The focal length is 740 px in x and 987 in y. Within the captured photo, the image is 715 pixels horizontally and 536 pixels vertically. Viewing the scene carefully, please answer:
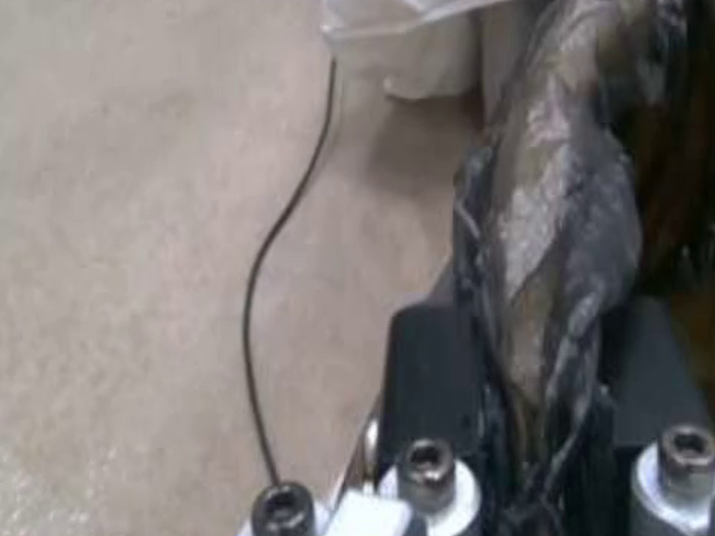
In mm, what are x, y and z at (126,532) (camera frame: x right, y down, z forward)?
(-208, 182, 708)

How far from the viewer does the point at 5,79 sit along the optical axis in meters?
1.259

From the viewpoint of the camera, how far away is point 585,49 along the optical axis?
0.147 m

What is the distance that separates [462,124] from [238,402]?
416mm

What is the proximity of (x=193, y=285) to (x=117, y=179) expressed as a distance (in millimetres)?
226

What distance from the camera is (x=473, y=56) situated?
2.936 ft

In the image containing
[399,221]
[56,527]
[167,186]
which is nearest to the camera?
[56,527]

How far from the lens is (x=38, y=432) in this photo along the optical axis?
799 mm

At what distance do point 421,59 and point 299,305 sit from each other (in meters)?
0.275

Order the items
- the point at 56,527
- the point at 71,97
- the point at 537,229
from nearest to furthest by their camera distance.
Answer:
the point at 537,229 → the point at 56,527 → the point at 71,97

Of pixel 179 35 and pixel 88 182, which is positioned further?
pixel 179 35

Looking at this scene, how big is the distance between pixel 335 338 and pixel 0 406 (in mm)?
355

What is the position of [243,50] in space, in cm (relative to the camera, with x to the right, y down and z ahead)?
(-17.5, -25.5, 119.6)

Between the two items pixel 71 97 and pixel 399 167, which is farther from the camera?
pixel 71 97

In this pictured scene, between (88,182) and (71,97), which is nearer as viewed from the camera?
(88,182)

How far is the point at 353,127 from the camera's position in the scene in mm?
1025

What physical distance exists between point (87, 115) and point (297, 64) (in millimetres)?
314

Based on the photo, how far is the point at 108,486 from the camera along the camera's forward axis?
740 mm

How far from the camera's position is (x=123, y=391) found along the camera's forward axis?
813 mm

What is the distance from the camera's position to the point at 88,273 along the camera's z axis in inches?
36.82

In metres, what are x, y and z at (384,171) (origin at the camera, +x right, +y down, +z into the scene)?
(0.037, -0.092, 0.958)

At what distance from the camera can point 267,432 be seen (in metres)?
0.745

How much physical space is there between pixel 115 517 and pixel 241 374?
0.156m
